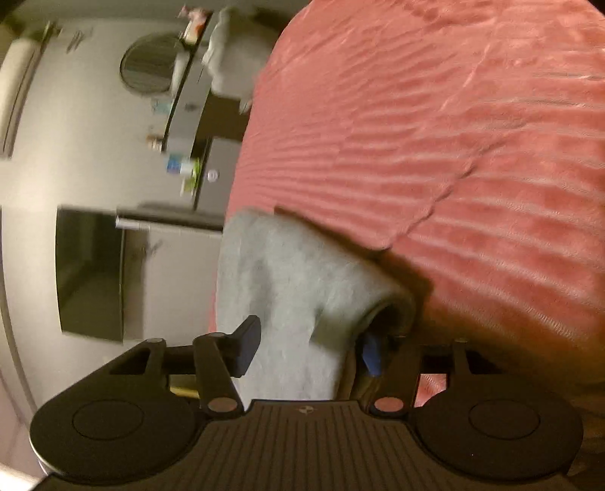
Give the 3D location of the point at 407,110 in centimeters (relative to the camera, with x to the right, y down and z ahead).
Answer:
(6.2, -9.0, 14.5)

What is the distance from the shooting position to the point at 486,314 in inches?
3.88

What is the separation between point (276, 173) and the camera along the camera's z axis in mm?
337

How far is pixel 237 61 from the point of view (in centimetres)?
105.4

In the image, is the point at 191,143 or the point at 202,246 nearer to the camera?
the point at 191,143

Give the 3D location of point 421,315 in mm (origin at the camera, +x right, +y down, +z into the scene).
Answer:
(56, 28, 126)

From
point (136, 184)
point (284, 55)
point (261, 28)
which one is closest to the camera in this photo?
point (284, 55)

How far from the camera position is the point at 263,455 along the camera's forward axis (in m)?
0.043

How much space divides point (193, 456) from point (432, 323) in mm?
118

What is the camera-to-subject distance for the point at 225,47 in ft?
3.184

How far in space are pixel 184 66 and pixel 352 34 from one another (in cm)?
148.8

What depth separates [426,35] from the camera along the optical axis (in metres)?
0.125

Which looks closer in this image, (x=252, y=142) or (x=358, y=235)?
(x=358, y=235)

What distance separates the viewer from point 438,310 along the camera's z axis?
0.401 ft

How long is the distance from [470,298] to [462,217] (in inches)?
1.48

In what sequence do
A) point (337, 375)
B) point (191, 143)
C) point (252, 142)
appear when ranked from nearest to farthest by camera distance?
point (337, 375) → point (252, 142) → point (191, 143)

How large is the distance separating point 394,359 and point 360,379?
5.9 centimetres

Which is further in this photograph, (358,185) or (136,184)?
(136,184)

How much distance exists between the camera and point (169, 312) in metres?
2.082

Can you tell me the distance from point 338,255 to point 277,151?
0.795 feet

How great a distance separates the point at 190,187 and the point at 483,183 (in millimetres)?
1819

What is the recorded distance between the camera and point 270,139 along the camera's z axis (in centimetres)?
37.9

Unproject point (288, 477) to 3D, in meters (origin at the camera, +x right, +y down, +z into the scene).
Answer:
(-0.003, 0.038, 0.037)
